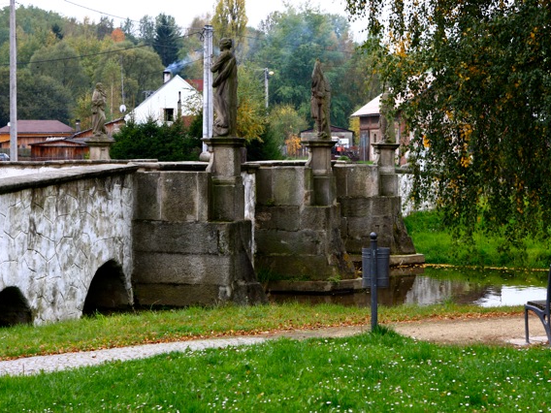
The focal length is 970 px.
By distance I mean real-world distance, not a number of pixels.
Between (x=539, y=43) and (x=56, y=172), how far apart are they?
721 cm

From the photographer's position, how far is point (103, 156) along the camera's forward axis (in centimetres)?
2768

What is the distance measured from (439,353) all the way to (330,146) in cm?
1437

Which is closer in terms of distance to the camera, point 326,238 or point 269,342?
point 269,342

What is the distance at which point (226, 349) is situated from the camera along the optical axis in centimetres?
981

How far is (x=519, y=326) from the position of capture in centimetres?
1221

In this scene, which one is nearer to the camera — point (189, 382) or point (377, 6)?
point (189, 382)

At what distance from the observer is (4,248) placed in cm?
1234

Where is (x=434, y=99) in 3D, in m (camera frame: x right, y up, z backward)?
(2.33, 1.57, -14.22)

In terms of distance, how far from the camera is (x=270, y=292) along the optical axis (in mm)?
21876

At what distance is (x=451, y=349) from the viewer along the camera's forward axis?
31.5 ft

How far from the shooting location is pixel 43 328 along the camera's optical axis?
12099 mm

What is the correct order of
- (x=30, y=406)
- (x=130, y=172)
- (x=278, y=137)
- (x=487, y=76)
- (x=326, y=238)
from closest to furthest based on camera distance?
(x=30, y=406)
(x=487, y=76)
(x=130, y=172)
(x=326, y=238)
(x=278, y=137)

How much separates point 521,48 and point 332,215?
34.6 feet

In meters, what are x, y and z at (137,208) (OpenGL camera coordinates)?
(-2.50, -0.04, -17.58)

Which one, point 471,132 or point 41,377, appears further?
point 471,132

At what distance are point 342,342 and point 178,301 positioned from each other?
7.82m

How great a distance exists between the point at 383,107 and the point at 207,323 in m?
8.73

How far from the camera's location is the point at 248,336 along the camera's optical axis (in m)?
11.4

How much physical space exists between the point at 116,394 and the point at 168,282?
31.7ft

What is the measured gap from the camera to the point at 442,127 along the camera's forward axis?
46.7 ft

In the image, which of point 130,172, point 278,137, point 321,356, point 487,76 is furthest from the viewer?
point 278,137

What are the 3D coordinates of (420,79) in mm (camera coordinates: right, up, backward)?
(2166, 1906, -14485)
